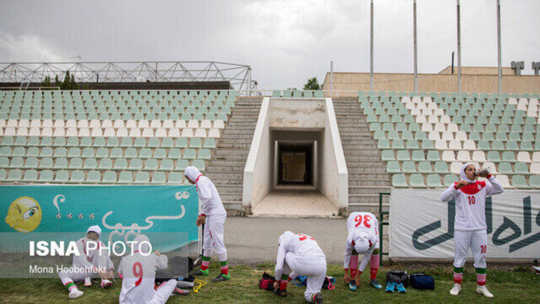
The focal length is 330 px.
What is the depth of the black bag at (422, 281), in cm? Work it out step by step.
Opposite edges: (409, 281), (434, 281)
Real span: about 34.9 cm
Span in pixels = 434 - 409 = 25 px
Depth = focal length * real span / span in pixels = 330 * 34.9 / 25 = 460.7 cm
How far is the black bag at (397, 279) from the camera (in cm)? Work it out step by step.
Opposite edges: (385, 278), (408, 278)
Real span: about 31.9 cm
Span in pixels = 408 - 385 = 23 px
Depth = focal length * real span / span in pixels = 330 * 31.9 / 23 = 457.7 cm
